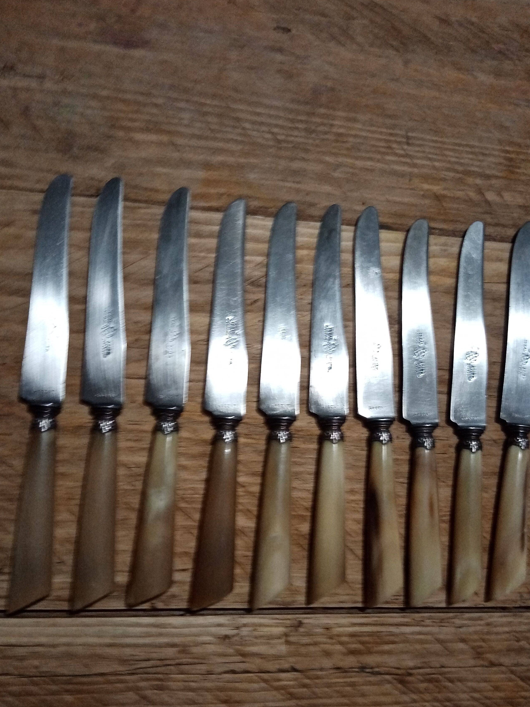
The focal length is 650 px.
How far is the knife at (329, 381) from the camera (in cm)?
38.6
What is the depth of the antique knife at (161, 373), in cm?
36.7
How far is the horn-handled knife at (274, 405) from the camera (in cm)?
38.0
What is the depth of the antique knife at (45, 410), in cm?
35.4
